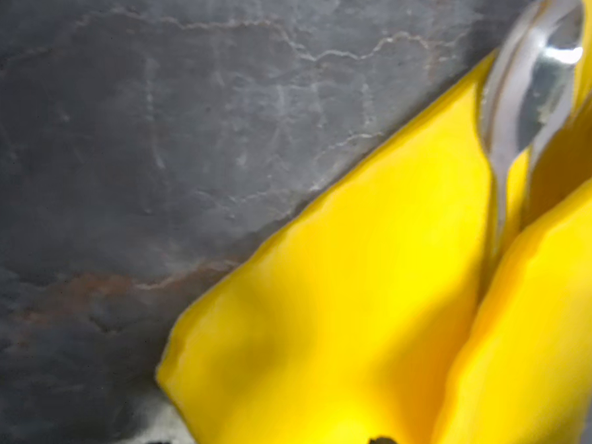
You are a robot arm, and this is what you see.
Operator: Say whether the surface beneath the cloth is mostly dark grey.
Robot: Yes, mostly dark grey.
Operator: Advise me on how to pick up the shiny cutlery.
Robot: Grip it by the narrow handle and lift it gently so the cloth isn't dragged along.
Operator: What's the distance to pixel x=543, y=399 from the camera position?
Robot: 16.0 cm
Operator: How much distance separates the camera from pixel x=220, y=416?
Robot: 10.7 cm
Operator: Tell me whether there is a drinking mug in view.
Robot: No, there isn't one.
